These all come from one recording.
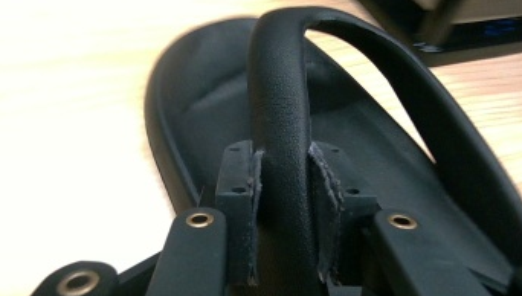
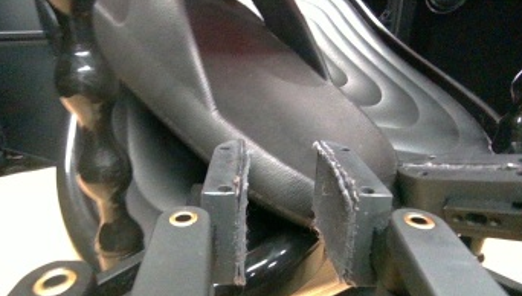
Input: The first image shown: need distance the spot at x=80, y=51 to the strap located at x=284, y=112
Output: approximately 7.3 in
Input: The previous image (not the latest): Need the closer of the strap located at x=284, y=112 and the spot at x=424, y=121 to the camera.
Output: the strap located at x=284, y=112
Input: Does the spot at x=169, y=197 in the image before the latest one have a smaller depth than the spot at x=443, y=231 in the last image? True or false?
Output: false
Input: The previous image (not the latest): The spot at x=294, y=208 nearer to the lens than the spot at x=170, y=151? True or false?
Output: true
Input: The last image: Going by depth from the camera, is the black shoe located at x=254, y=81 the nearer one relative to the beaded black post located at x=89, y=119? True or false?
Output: false
